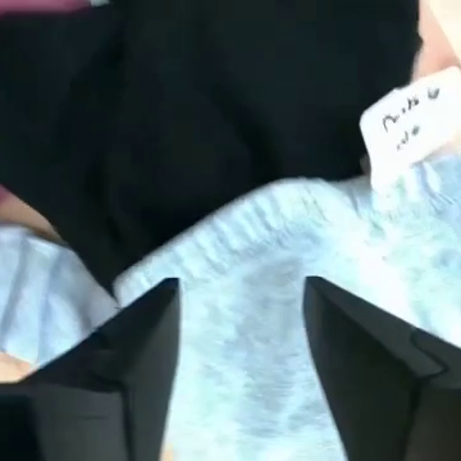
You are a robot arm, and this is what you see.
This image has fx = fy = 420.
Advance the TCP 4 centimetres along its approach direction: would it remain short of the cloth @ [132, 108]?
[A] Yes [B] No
A
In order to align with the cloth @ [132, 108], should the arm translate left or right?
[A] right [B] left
B
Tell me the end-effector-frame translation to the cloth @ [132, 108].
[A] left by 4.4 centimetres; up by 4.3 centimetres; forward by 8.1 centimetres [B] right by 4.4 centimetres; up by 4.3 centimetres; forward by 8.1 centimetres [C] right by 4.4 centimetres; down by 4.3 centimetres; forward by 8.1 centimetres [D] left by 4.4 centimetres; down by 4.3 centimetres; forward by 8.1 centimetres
A
